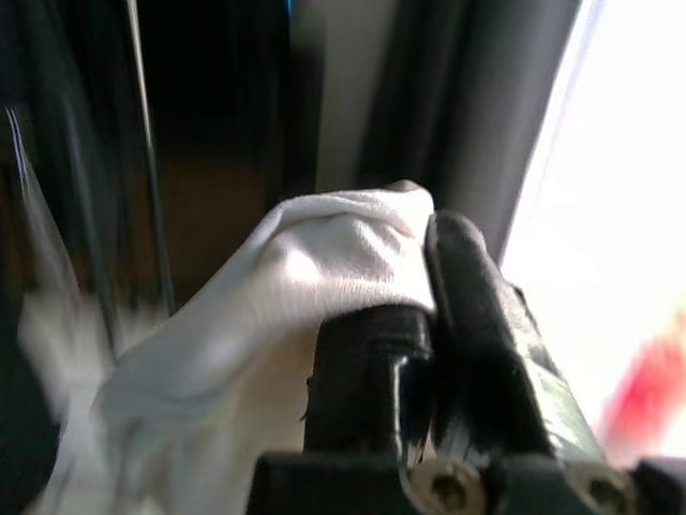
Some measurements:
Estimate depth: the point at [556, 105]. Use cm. Its depth is about 71.6 cm.
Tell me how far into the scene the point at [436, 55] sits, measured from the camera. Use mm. Maybe 883 mm.
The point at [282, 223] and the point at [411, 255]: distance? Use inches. Roughly 1.0 in.
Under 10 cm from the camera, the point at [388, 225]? Yes
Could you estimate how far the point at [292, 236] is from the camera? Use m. The depth is 0.076 m.
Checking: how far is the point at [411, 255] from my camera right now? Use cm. The camera is 7.0 cm from the point at [411, 255].
